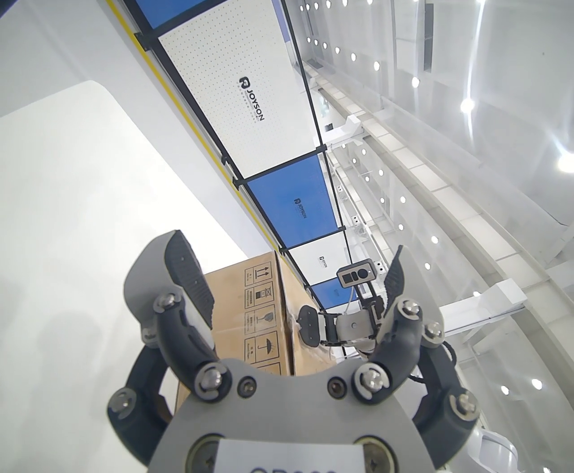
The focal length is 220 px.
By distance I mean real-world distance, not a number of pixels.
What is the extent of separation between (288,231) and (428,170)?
4892 millimetres

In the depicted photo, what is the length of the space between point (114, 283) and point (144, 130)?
151.7 cm

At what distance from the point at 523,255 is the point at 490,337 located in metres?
2.303

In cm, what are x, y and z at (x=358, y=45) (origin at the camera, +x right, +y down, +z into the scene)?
(194.3, -569.1, 606.2)

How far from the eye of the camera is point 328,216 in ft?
10.694

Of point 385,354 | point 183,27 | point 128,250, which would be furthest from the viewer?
point 183,27

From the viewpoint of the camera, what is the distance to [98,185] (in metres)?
0.271

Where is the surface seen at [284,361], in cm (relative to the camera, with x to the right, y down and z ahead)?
(-1.1, 15.2, 25.7)

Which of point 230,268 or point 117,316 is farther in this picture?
point 230,268

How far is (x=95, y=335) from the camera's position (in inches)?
8.31

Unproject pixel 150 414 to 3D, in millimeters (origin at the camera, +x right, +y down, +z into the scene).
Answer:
(-46, 57, 64)

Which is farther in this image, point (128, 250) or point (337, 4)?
point (337, 4)

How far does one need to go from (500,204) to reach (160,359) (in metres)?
6.587

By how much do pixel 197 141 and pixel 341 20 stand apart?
7534 mm

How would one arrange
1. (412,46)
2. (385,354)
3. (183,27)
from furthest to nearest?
(412,46) > (183,27) > (385,354)

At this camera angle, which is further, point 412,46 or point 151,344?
point 412,46

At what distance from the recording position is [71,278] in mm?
208

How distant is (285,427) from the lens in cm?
4.9

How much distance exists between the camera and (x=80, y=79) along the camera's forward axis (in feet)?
3.161

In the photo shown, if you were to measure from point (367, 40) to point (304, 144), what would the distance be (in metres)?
5.894

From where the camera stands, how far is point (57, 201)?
21.7 centimetres

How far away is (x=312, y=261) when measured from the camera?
391.8cm

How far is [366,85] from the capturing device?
663.2cm
